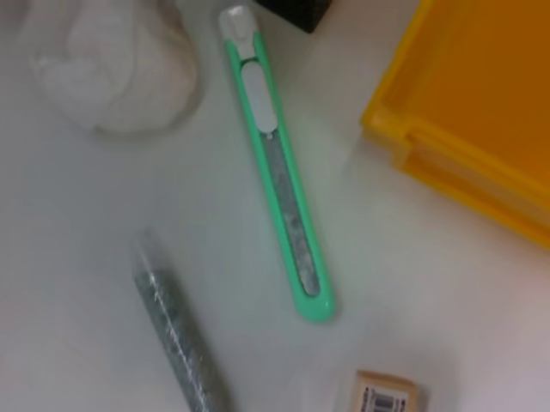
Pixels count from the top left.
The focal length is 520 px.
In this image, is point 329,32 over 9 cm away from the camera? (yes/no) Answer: Yes.
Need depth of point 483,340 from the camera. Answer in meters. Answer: Close to 0.203 m.
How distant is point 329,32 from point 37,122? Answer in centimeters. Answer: My estimate is 12.7 cm.
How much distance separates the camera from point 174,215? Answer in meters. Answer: I'd say 0.212 m.
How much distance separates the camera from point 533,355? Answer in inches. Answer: It's 7.9 in away.
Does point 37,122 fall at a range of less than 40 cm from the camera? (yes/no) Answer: Yes.
